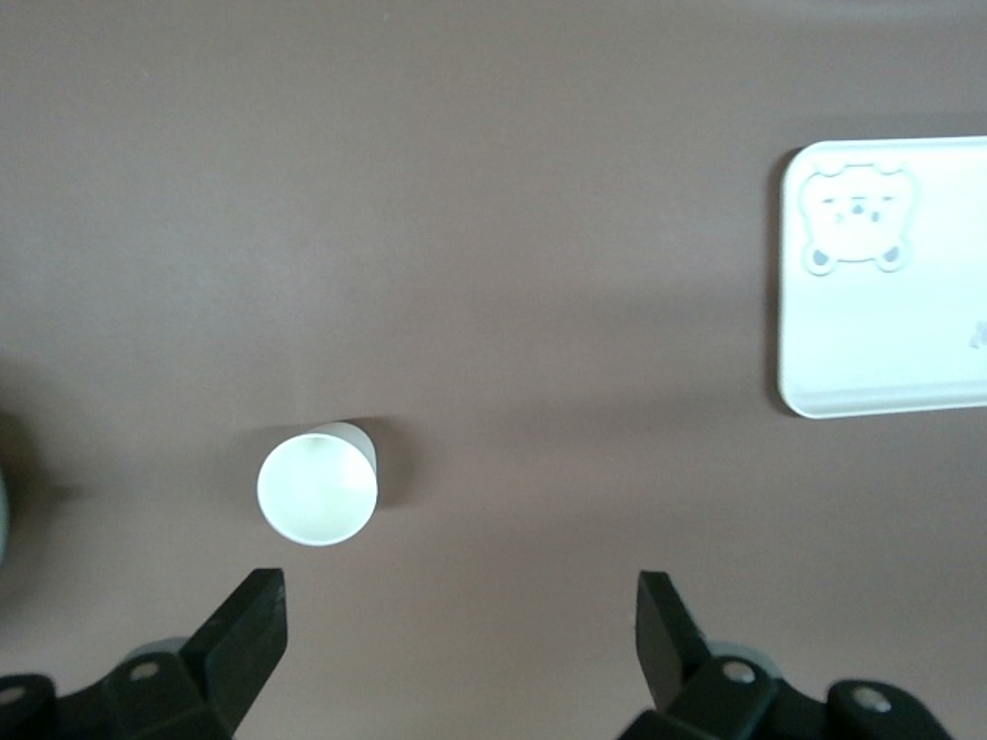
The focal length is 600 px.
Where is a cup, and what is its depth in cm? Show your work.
Position in the image: (316, 478)
Edges: (258, 484), (377, 484)
Size in pixels = 377 - 258 = 119 px
True size: about 7.6 cm
Distance from the camera = focal length * true size / size in pixels = 600 * 7.6 / 119 = 38.3 cm
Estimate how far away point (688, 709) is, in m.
0.09
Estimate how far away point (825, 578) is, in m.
0.53
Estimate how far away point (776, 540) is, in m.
0.52
